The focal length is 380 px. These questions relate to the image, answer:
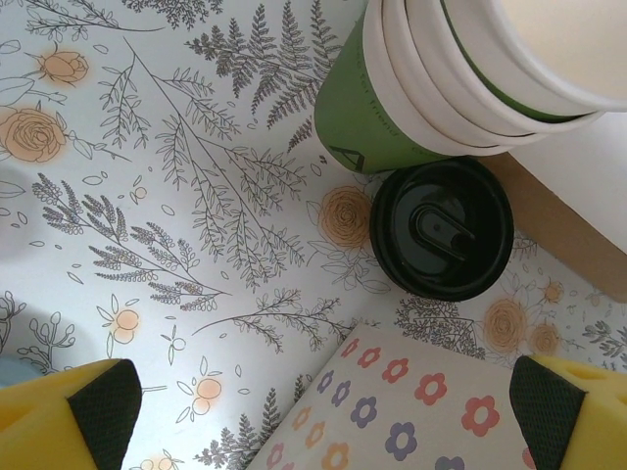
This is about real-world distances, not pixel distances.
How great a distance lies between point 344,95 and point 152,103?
0.356 ft

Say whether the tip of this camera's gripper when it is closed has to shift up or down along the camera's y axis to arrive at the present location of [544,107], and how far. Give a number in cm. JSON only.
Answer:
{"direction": "up", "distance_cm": 7.0}

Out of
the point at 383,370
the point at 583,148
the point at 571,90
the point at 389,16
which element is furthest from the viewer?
the point at 583,148

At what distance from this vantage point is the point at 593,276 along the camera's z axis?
0.974ft

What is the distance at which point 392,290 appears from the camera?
0.252 metres

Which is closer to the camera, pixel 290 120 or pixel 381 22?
pixel 381 22

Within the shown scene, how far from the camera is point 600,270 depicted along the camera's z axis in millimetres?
283

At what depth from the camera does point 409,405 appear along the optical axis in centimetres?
14.5

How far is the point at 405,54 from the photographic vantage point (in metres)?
0.122

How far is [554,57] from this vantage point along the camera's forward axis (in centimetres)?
9.3

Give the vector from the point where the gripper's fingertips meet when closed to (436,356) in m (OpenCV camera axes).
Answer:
(0.046, 0.015, 0.060)

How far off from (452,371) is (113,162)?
0.629ft

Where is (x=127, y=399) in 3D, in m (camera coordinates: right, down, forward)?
(-0.045, 0.039, 0.090)

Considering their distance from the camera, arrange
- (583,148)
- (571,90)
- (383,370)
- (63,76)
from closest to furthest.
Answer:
(571,90), (383,370), (63,76), (583,148)

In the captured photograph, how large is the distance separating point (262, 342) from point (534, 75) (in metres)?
0.185

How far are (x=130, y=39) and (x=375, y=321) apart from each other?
219mm

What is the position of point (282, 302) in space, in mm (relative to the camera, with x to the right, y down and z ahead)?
(-20, 40, 228)

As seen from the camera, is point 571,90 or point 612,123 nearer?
point 571,90

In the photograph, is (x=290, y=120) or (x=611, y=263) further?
(x=611, y=263)

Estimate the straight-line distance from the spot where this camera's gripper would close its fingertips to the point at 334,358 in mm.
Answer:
139

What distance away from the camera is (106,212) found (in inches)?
7.83

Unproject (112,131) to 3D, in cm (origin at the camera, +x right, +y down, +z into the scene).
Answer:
(-10.9, -5.5, 20.2)

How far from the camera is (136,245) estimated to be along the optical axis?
20.3 centimetres

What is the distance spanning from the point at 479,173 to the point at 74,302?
0.785 feet

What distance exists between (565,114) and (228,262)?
172mm

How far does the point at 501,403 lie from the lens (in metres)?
0.117

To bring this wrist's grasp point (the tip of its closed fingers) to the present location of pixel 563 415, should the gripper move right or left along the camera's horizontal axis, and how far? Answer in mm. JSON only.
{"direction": "right", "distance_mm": 47}
